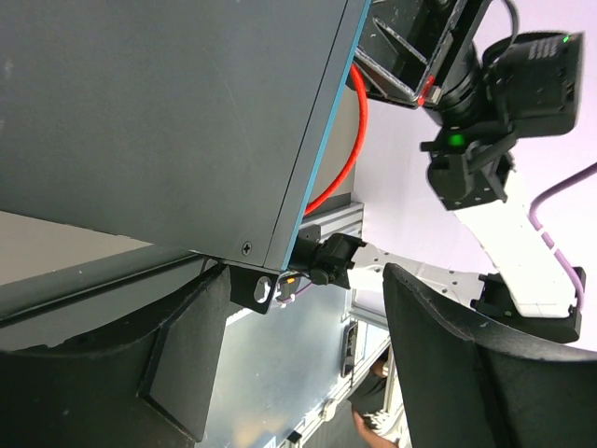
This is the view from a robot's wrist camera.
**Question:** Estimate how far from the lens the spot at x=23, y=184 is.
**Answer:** 69 millimeters

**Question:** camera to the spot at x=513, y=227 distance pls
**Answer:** 365 millimeters

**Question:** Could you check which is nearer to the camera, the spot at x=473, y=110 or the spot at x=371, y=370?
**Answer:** the spot at x=473, y=110

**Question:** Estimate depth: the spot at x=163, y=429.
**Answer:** 82 millimeters

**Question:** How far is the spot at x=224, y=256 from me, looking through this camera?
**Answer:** 124 millimeters

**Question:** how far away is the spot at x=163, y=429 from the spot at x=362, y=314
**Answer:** 958 millimeters

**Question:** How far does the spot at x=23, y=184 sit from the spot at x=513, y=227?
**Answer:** 398 millimeters

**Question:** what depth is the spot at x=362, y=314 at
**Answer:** 999 millimeters

